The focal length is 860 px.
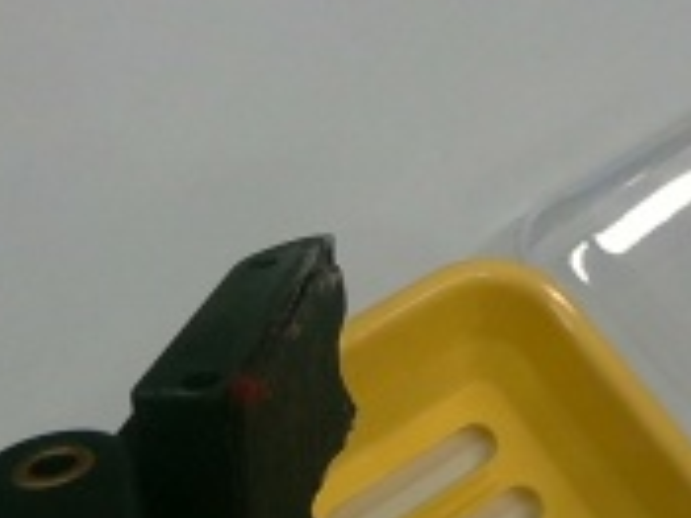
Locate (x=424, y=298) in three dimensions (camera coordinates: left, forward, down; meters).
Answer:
(-0.017, 0.180, 0.008)

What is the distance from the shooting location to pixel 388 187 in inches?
9.47

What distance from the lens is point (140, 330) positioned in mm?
225

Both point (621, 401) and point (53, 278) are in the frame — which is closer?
point (621, 401)

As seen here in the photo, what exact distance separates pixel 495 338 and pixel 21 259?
0.129 m

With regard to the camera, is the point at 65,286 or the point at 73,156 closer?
the point at 65,286

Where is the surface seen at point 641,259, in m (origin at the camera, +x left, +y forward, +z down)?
(-0.079, 0.219, 0.000)

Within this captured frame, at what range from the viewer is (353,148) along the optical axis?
250 millimetres

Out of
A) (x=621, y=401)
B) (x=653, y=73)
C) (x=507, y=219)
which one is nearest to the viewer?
(x=621, y=401)

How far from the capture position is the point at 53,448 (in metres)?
0.076

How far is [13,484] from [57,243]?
0.178 m

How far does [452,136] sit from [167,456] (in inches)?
7.34

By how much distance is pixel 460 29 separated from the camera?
27.1cm

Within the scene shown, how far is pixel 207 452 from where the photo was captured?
0.074 metres

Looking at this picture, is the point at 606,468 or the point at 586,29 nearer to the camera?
the point at 606,468

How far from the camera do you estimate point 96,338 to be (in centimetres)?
22.5

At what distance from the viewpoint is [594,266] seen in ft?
0.720

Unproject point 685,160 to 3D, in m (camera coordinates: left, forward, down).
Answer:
(-0.098, 0.235, -0.029)

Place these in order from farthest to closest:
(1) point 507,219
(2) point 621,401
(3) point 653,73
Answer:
(3) point 653,73, (1) point 507,219, (2) point 621,401

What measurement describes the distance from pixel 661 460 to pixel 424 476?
0.177 feet

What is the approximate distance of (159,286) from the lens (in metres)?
0.232

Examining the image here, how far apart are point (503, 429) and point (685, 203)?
0.289 feet
